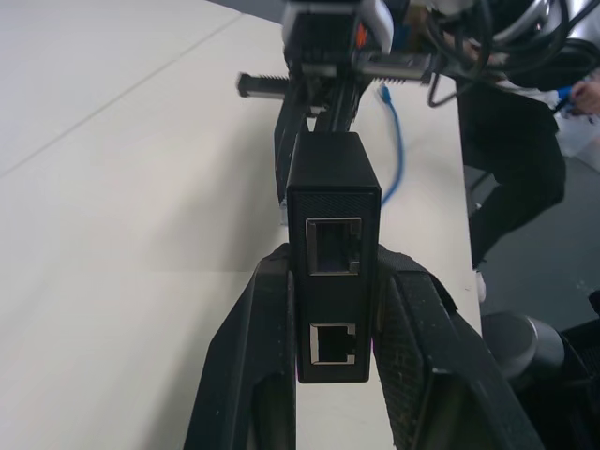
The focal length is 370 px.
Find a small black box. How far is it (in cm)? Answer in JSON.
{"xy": [334, 191], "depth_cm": 7.8}
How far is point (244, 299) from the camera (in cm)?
7.3
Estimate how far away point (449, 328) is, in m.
0.063
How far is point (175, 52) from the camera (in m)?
0.450
